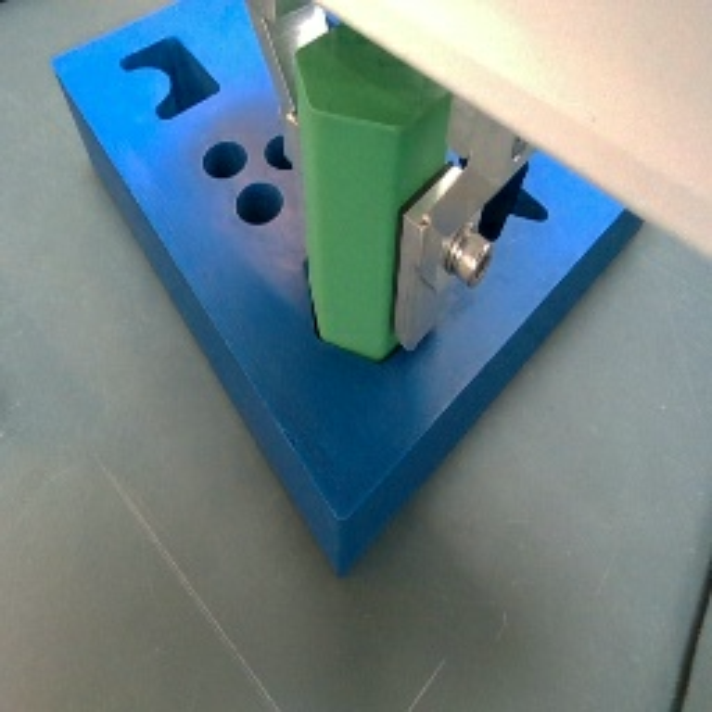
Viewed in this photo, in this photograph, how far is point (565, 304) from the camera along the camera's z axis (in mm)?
189

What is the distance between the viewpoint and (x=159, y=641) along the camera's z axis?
0.484 ft

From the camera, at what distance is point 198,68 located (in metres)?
0.210

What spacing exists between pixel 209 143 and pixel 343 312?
0.319 ft

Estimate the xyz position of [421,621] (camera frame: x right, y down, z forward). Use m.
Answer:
(0.026, 0.070, 0.152)

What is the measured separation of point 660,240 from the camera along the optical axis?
0.234 meters

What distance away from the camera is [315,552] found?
16.2 cm

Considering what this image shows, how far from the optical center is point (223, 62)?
20.8cm

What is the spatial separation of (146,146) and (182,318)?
5.8 cm

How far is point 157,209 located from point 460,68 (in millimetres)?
135

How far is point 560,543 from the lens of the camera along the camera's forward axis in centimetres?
16.5

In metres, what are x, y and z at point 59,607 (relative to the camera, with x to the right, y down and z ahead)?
(-0.101, 0.066, 0.151)

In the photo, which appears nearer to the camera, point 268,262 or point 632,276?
point 268,262

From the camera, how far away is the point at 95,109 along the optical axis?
19.0 cm

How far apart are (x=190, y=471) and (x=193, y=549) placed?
24 mm

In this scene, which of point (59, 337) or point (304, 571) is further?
point (59, 337)

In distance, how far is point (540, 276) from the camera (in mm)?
156

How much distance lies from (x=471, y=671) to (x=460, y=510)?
4.2 cm

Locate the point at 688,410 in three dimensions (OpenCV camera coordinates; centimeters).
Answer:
(15.1, 1.8, 19.1)

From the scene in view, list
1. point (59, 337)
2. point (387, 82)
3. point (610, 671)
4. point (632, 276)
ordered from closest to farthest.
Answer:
point (387, 82) < point (610, 671) < point (59, 337) < point (632, 276)

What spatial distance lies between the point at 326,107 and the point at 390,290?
0.041 meters

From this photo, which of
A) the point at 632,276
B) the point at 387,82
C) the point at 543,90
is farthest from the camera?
the point at 632,276

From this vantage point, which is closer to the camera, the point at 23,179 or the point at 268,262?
the point at 268,262
